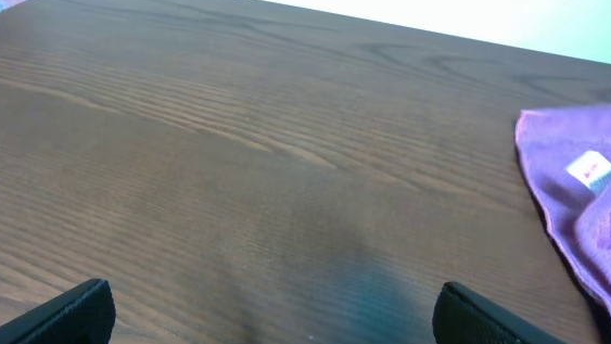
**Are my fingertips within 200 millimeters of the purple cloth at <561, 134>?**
no

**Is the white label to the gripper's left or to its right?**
Relative to my fingers, the white label is on my right.

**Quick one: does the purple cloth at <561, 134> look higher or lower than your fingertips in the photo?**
The purple cloth at <561, 134> is higher in the photo.

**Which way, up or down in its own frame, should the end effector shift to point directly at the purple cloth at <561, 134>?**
To aim directly at the purple cloth at <561, 134>, the end effector must shift, in its own frame, down.

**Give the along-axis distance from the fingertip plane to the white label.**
The along-axis distance from the fingertips to the white label works out to 231 millimeters.

